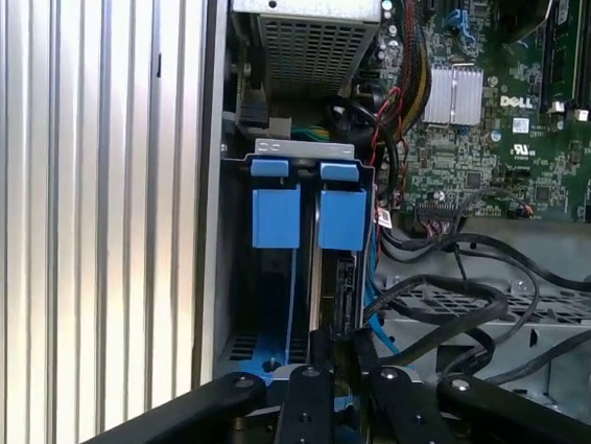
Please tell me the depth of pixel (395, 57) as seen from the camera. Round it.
Its depth is about 31 cm.
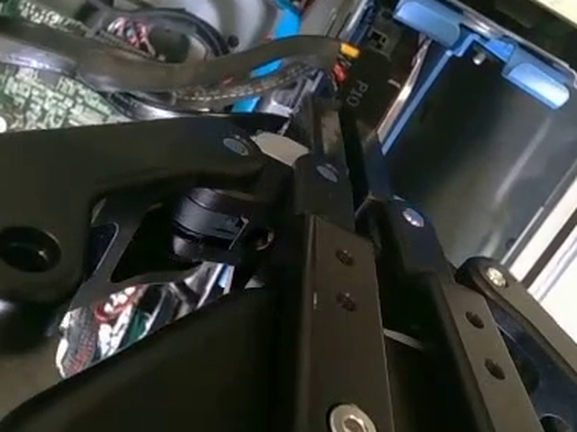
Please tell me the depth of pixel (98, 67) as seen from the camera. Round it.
Its depth is about 15 cm.
